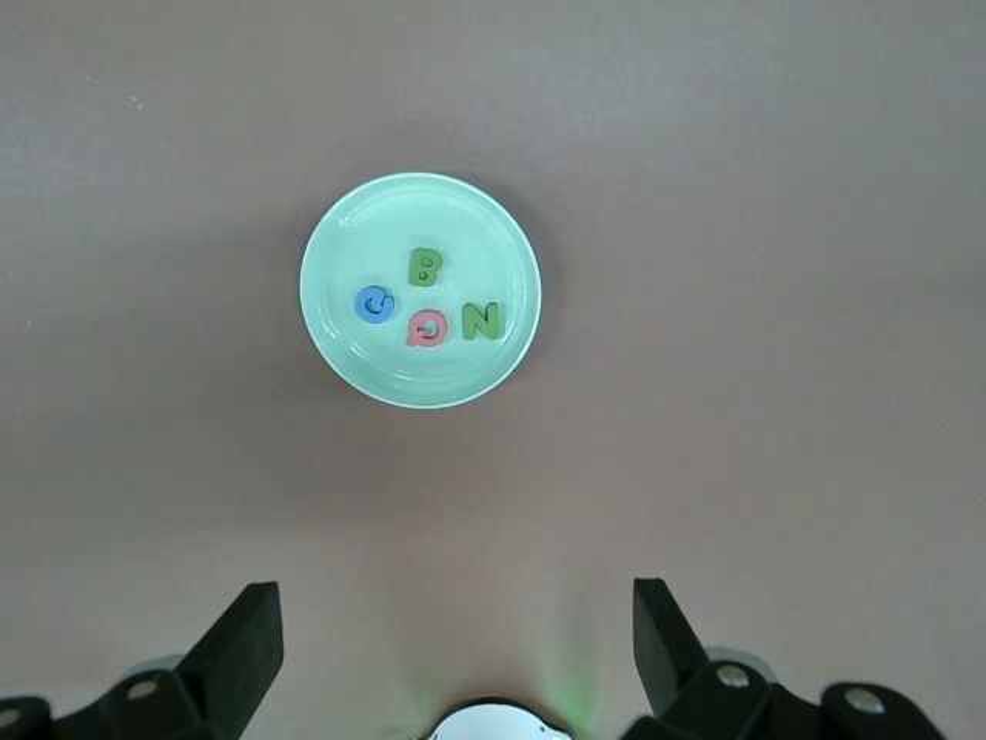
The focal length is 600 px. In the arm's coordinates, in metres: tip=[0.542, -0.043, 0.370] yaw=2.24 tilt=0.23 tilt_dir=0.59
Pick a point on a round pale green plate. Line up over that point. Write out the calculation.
Round pale green plate: at (364, 242)
Spot straight below the gripper: (486, 294)
Offset right in the picture: about -0.101 m
Offset up in the picture: about 0.046 m
Picture right, in the arm's axes = (cos(yaw), sin(yaw)) = (cos(2.24), sin(2.24)) = (-0.620, 0.784)
Picture up, in the arm's axes = (-sin(yaw), cos(yaw)) = (-0.784, -0.620)
Move = offset right * picture right + offset up * picture up = -0.101 * (-0.620, 0.784) + 0.046 * (-0.784, -0.620) = (0.027, -0.108) m
New position = tip + move = (0.542, -0.043) + (0.027, -0.108) = (0.569, -0.151) m
Length of the move = sqrt(0.027^2 + (-0.108)^2) = 0.111 m
Lined up already (within 0.02 m)? 0.111 >= 0.02, so no
